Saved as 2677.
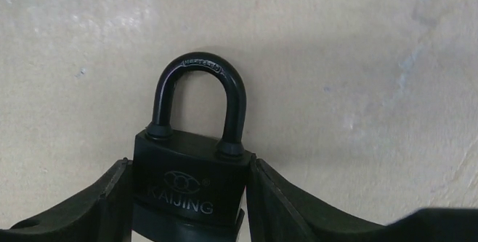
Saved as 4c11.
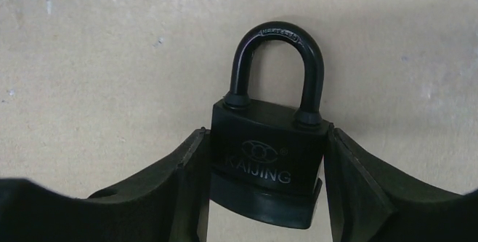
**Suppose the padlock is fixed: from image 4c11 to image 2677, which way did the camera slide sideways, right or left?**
right

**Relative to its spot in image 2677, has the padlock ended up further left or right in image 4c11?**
right

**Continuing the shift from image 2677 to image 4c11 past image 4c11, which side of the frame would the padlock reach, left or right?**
right

